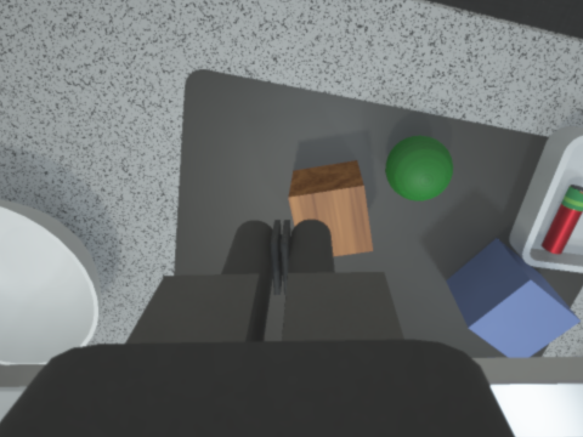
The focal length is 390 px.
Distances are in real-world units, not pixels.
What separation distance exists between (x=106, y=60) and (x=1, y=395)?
23.6 cm

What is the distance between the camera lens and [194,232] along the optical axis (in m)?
0.310

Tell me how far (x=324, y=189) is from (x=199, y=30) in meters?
0.128

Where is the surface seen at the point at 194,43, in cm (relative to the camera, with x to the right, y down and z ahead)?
(-6.2, -11.2, 24.5)

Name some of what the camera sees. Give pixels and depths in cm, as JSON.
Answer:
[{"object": "battery", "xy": [566, 219], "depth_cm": 26.6}, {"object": "cube", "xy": [333, 204], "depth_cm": 23.9}, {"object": "ball", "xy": [419, 168], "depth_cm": 23.1}, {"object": "bowl", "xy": [5, 281], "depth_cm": 33.9}]

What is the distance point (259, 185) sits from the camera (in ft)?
0.944

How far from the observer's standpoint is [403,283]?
0.320 meters

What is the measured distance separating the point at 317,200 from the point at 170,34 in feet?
0.463

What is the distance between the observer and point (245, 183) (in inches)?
11.34

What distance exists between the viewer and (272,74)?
0.251m

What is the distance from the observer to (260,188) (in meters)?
0.289

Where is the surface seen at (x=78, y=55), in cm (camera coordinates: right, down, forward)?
(-13.9, -10.7, 25.4)

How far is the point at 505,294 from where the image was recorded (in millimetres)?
258

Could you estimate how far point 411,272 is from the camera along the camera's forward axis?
31.4 centimetres
